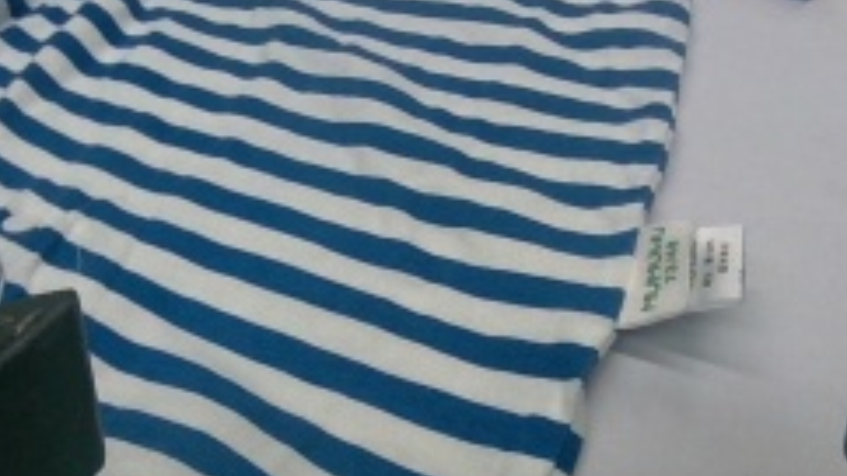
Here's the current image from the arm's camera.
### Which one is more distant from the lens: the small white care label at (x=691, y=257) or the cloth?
The cloth.

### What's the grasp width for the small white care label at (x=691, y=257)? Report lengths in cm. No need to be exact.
About 2 centimetres.

